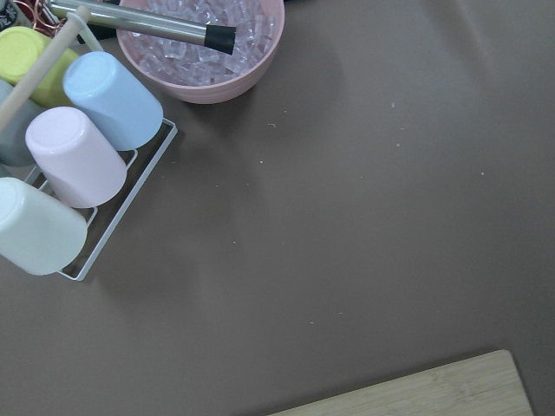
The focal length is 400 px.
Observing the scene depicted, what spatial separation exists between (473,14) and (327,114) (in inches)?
10.95

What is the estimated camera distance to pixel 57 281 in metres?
0.486

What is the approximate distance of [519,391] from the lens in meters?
0.438

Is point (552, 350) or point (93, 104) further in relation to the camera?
point (552, 350)

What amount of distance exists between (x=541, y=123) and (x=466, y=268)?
235mm

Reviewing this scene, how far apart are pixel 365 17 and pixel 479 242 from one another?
358 millimetres

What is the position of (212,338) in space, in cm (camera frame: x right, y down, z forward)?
(-7.6, 14.8, 46.7)

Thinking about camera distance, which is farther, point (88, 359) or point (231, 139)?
point (231, 139)

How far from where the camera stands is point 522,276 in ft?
1.599

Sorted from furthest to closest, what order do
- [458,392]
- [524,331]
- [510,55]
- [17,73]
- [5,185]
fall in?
[510,55], [524,331], [458,392], [17,73], [5,185]

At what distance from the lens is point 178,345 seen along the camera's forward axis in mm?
465

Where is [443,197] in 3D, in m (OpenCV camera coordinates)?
(0.212, -0.017, 0.516)

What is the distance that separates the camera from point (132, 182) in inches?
20.43

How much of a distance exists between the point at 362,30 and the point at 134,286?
0.472m

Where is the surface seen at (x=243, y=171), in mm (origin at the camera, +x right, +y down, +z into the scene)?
(-45, -51, 526)

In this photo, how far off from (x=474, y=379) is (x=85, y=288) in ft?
1.503

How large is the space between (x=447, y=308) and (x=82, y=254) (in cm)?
44.3

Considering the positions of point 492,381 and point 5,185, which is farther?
point 492,381

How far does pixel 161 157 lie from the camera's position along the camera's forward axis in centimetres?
53.1

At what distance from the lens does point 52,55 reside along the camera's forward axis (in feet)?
1.230

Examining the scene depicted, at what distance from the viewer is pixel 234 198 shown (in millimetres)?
516

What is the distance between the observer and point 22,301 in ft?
1.572

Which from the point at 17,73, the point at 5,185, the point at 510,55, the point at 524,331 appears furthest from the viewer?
the point at 510,55
